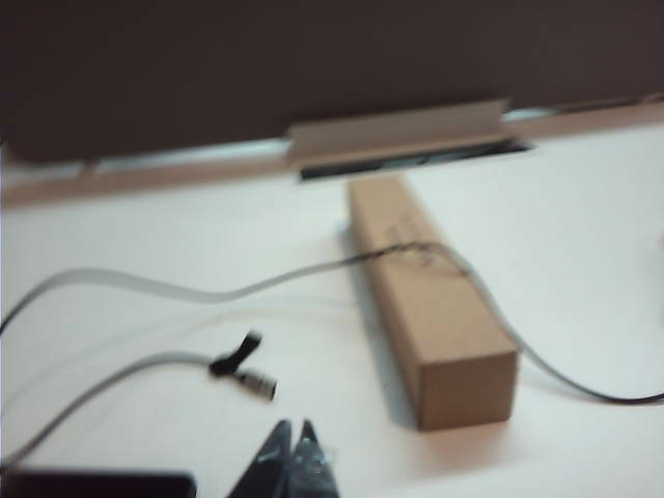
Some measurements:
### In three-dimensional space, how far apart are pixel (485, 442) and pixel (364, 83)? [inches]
I get 23.4 in.

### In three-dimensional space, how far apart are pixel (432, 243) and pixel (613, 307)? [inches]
I get 7.0 in.

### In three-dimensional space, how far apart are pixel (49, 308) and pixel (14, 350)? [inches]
I get 2.3 in.

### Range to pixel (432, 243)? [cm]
41.1 cm from the camera.

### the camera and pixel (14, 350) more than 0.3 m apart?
yes

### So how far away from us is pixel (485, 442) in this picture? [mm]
Somewhere near 322 mm.

